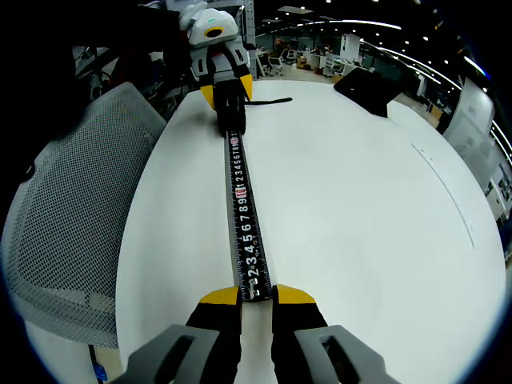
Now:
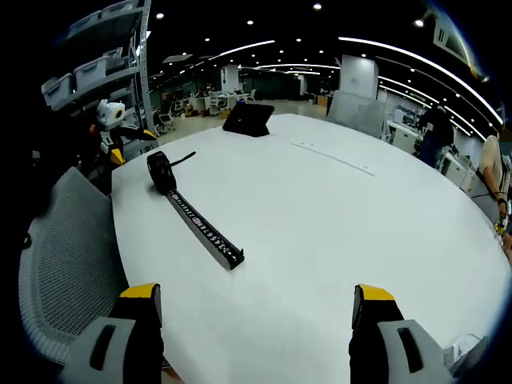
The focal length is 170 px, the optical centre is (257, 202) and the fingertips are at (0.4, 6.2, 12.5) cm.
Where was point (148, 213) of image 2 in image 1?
[196, 153]
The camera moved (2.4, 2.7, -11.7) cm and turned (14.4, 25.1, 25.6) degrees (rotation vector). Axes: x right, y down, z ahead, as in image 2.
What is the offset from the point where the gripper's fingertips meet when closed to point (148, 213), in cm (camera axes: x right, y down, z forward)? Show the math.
In image 1: (196, 153)
Lens distortion: too large to triangulate
Depth ≈ 27.8 cm
Right of the camera ≈ -21.1 cm
Down from the camera ≈ 2.1 cm
From the fingertips = (right, down, depth) - fingertips = (-21.1, 2.1, 27.8) - (0.4, 6.2, 12.5) = (-21.5, -4.1, 15.3) cm
If I closed now, would that point be between the fingertips? no
